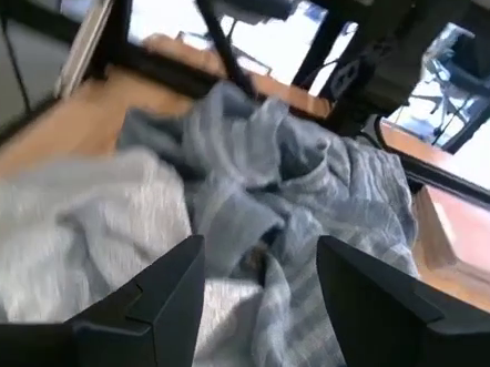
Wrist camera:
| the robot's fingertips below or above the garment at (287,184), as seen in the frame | below |
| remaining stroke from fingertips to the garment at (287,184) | 6.5 in |
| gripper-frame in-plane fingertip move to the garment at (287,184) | 1.2 in to the right / 1.5 in down |
